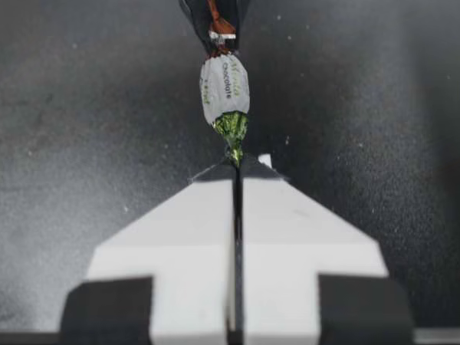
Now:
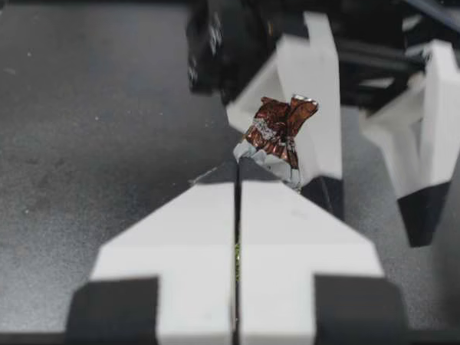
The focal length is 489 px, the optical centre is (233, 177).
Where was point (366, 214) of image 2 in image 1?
[356, 95]
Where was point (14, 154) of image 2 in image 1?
[5, 98]
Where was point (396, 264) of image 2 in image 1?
[391, 141]
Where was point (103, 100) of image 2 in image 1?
[78, 24]
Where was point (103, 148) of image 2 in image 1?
[88, 76]
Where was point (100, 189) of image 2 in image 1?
[93, 118]
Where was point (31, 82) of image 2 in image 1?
[3, 19]
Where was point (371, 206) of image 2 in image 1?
[361, 86]
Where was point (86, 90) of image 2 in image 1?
[58, 18]
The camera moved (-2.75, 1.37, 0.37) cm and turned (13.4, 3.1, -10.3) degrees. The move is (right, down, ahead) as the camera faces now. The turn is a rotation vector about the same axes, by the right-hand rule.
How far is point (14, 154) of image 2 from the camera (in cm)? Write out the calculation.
Match in image 1: (5, 98)
Lens distortion: small
With the camera's turn undone = (5, 98) rotated by (-13.4, -3.1, 10.3) degrees = (-15, 170)
Shift in x = -15 - 14 = -29 px
Pixels from centre = -15 - 233 = -248 px
Depth = (focal length * move right - pixels from centre * move ahead) / shift = (489 * (-2.75) - (-248) * 0.37) / (-29) = (-1344.75 - (-91.76)) / (-29) = -1252.99 / (-29) = 43.2 cm
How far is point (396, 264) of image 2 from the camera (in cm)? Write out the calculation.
Match in image 1: (391, 141)
Lens distortion: small
With the camera's turn undone = (391, 141) rotated by (-13.4, -3.1, 10.3) degrees = (358, 282)
Shift in x = 358 - 396 = -38 px
Pixels from centre = 358 - 233 = 125 px
Depth = (focal length * move right - pixels from centre * move ahead) / shift = (489 * (-2.75) - 125 * 0.37) / (-38) = (-1344.75 - 46.25) / (-38) = -1391 / (-38) = 36.6 cm
